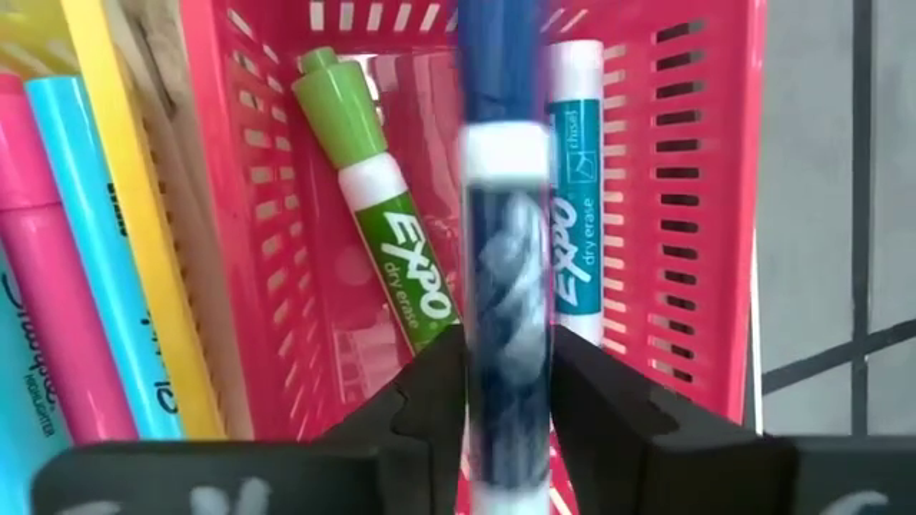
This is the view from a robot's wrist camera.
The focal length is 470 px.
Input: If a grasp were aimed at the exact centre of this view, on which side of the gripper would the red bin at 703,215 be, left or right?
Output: right
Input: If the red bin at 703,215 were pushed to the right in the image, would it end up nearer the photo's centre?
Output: no
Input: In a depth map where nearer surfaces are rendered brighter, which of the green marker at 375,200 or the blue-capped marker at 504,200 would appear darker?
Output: the green marker
